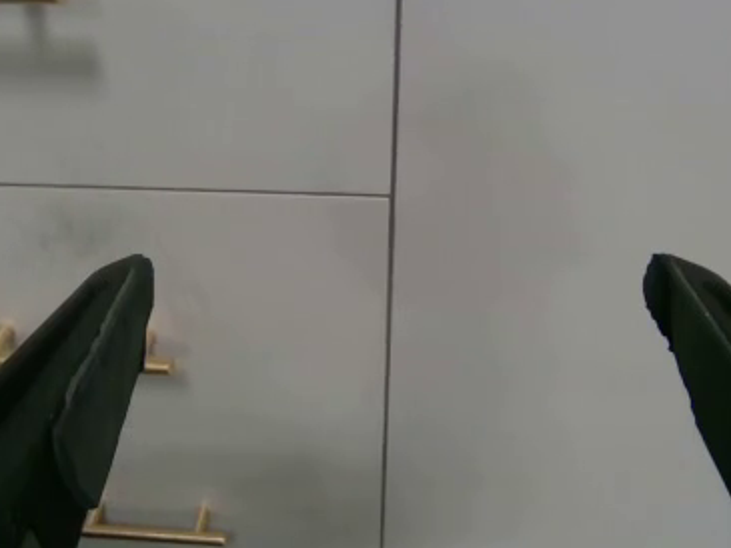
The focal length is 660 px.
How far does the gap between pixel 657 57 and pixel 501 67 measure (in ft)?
0.206

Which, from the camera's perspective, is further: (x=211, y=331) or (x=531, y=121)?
(x=211, y=331)

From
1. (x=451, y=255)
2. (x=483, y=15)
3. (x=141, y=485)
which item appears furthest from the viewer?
(x=141, y=485)

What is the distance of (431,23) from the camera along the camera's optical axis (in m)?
0.268

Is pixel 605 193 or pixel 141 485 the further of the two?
pixel 141 485

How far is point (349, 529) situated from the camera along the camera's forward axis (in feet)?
1.928

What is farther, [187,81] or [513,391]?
[513,391]

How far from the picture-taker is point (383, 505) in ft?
1.825

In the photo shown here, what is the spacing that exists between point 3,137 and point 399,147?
18.8 centimetres

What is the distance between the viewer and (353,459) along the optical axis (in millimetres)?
503

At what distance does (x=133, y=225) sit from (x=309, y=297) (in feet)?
0.340

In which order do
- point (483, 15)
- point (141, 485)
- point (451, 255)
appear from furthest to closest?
point (141, 485) → point (451, 255) → point (483, 15)

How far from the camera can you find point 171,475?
0.530 metres

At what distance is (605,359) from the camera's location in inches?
16.14

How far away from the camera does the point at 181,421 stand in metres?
0.475

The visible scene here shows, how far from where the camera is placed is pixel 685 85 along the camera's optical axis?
0.281 m

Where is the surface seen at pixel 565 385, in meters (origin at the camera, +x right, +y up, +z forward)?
(0.130, -0.072, 0.430)

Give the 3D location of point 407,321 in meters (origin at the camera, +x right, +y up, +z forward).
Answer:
(0.025, -0.028, 0.393)

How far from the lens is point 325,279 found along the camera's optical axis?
0.371m

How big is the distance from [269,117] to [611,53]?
0.148m

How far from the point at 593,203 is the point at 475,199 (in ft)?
0.189

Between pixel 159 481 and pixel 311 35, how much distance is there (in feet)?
1.334

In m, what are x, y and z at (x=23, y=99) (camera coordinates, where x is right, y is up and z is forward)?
(-0.155, 0.079, 0.297)
